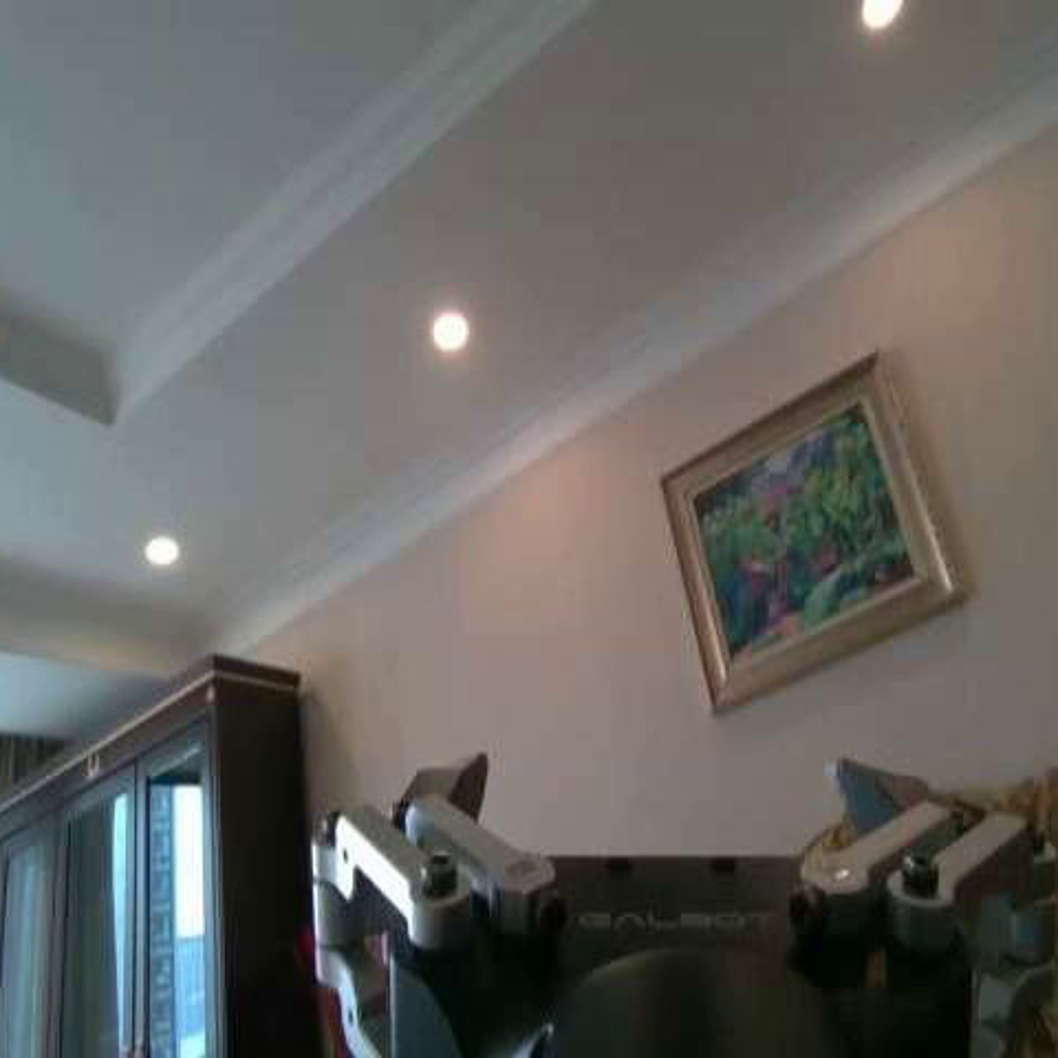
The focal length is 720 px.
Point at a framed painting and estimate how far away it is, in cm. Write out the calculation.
Position in the image: (810, 532)
Endpoints: (685, 585), (923, 476)
Size in pixels = √((923 - 685)² + (585 - 476)²) = 262 px
Physical size ≈ 78.2 cm
Distance from the camera = focal length × physical size / size in pixels = 720 × 78.2 / 262 = 214.9 cm
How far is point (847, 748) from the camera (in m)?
2.094
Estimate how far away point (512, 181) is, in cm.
209.4
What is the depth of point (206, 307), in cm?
220.3
